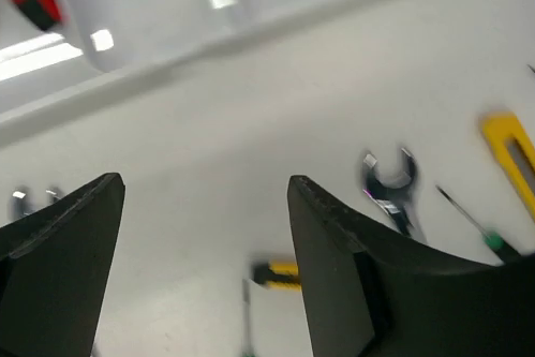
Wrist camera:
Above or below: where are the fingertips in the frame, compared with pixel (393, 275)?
In the frame, the fingertips are above pixel (393, 275).
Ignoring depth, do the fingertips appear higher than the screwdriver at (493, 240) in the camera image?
Yes.
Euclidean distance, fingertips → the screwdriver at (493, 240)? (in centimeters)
22.1 centimetres from the fingertips.
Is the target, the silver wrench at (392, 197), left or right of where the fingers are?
I'm going with right.
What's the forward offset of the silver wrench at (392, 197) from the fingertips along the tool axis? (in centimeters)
I'd say 5.3 centimetres.
